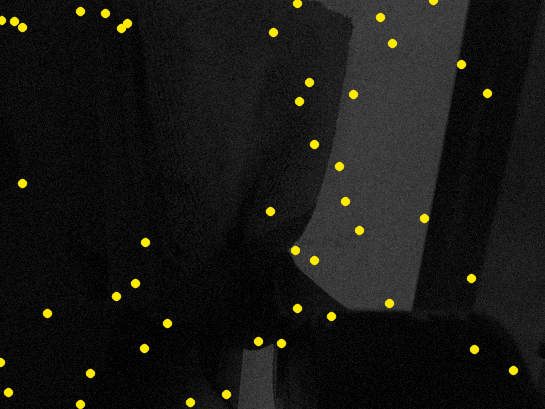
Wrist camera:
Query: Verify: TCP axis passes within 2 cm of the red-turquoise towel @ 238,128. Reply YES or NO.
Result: NO
